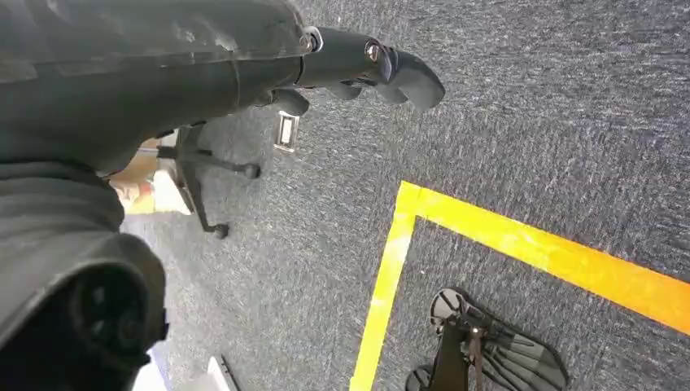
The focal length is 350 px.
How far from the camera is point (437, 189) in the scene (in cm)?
62.0

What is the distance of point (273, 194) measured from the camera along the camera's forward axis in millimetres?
1002

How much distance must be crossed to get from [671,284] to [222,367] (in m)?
1.363

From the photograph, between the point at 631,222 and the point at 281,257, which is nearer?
the point at 631,222

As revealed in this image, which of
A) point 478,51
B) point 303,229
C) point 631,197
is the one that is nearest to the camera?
point 631,197

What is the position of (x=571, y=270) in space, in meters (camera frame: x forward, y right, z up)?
(0.470, 0.295, -0.094)

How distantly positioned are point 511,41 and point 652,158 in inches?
9.55

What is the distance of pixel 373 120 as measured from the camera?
0.719 meters

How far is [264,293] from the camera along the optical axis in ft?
3.546

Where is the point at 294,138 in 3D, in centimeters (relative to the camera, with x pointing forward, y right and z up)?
(91.3, -15.2, 16.3)

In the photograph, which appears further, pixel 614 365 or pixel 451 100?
pixel 451 100

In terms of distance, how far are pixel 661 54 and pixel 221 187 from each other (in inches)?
46.20

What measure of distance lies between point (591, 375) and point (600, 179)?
257mm

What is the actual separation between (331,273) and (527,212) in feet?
1.577

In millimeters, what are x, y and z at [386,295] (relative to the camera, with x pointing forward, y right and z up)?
(724, 67, -193)

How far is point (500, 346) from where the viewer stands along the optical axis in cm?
52.5

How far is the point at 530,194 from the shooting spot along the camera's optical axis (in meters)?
0.507

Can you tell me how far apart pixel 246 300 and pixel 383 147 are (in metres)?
0.754

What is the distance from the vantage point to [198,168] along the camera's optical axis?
1.367 meters

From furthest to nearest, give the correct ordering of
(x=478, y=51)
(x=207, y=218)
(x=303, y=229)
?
(x=207, y=218)
(x=303, y=229)
(x=478, y=51)

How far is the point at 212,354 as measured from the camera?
1402 millimetres

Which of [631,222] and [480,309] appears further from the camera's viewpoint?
[480,309]

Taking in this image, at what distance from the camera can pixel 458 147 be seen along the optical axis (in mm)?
586
